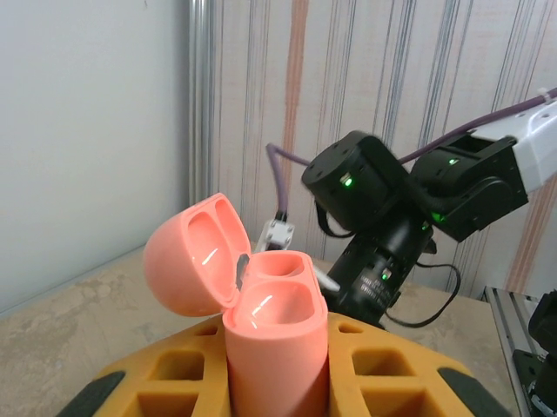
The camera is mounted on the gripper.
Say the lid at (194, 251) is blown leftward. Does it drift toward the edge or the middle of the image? the edge
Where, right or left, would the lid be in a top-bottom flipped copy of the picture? left
